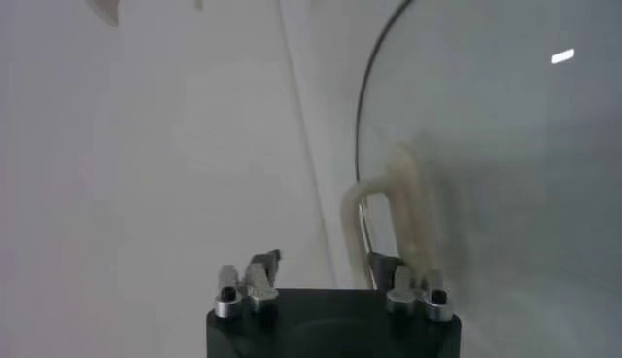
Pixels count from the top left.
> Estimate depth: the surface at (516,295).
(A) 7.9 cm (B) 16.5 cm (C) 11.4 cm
(B)
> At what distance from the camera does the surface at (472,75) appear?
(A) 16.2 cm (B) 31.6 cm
(A)
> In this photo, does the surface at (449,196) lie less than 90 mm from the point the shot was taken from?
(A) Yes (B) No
(B)
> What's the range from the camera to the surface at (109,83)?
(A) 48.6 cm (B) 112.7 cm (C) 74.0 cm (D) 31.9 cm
(A)
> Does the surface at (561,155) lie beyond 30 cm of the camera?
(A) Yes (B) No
(B)
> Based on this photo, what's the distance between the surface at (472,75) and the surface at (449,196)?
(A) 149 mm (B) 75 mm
(B)
